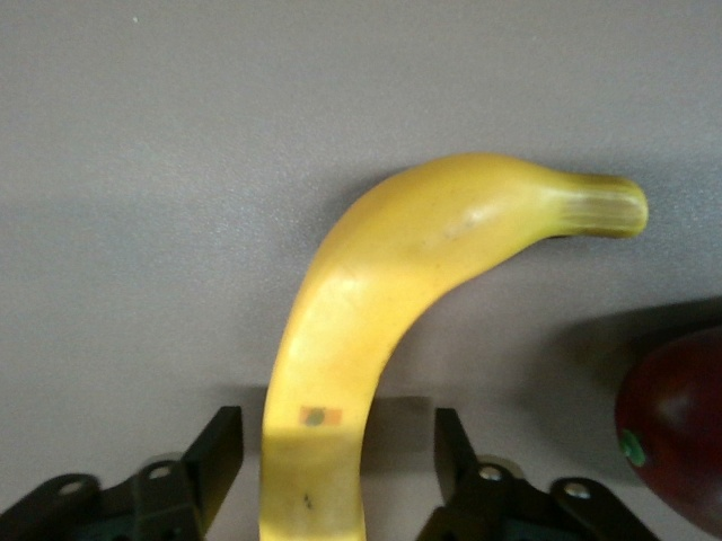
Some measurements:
Input: What depth does the camera see the spot at (2, 140) at?
Output: The camera's distance to the spot at (2, 140) comes out to 16.4 centimetres.
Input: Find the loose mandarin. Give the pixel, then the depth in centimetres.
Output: I don't see the loose mandarin anywhere in the frame.
Input: In this picture, how far from the camera is the banana at (372, 293)?
Output: The estimated depth of the banana at (372, 293) from the camera is 12.0 centimetres.
Input: The spot at (42, 450) is how far from the camera?
Output: The distance from the camera to the spot at (42, 450) is 18.0 centimetres.
